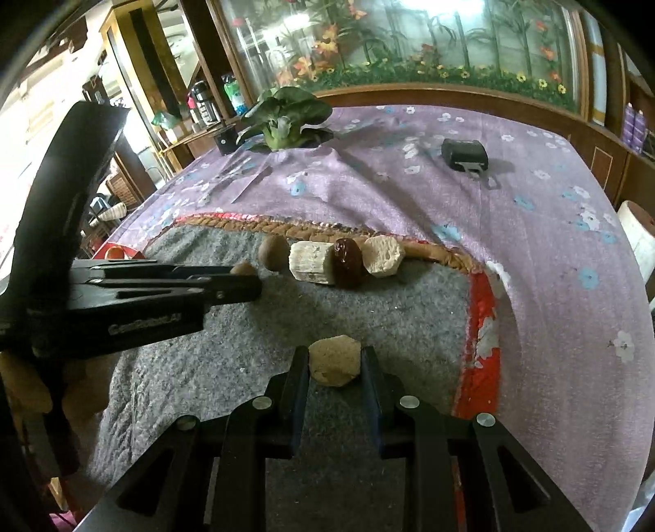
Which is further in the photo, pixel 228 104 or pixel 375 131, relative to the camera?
pixel 228 104

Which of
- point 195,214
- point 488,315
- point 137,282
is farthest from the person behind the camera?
point 195,214

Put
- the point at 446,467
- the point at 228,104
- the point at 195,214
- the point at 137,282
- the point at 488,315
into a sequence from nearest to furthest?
the point at 446,467 < the point at 137,282 < the point at 488,315 < the point at 195,214 < the point at 228,104

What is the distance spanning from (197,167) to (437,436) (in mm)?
661

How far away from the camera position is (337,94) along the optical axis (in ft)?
3.19

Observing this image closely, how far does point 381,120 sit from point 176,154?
2.11 meters

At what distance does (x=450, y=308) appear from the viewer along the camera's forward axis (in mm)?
126

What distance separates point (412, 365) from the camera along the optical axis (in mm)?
118

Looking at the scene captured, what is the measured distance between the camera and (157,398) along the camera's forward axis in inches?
5.47

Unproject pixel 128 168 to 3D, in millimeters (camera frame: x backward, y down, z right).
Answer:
(-2426, -1753, -2884)

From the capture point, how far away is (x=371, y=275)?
0.16 meters

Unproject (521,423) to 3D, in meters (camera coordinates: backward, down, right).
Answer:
(-0.083, 0.064, 0.093)

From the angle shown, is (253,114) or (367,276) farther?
(253,114)

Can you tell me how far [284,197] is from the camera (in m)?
0.26

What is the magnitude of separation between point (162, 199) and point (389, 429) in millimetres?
584

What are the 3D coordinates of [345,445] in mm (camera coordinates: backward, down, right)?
(-102, 72, 7)

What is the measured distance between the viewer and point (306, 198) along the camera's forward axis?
0.769 feet

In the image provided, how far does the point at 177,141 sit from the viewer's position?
58.85 inches

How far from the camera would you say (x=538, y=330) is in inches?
4.24

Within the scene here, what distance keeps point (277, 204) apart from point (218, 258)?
0.08 m

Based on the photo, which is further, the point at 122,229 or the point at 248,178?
the point at 122,229

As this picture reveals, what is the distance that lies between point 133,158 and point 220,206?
3882 millimetres

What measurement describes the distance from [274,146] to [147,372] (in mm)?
364
